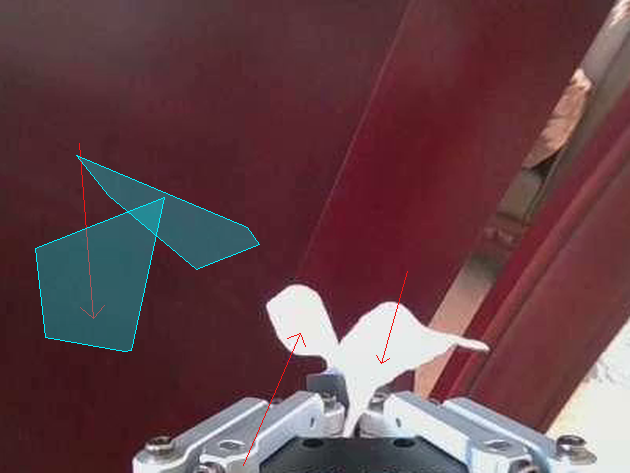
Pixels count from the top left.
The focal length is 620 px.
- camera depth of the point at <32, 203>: 784 mm.
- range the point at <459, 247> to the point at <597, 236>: 418 mm.
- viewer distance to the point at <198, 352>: 711 mm.
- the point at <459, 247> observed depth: 741 mm.
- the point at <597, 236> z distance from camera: 324 mm.
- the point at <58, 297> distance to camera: 703 mm.
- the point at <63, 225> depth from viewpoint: 786 mm.
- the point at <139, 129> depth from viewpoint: 732 mm.
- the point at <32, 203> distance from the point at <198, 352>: 299 mm.
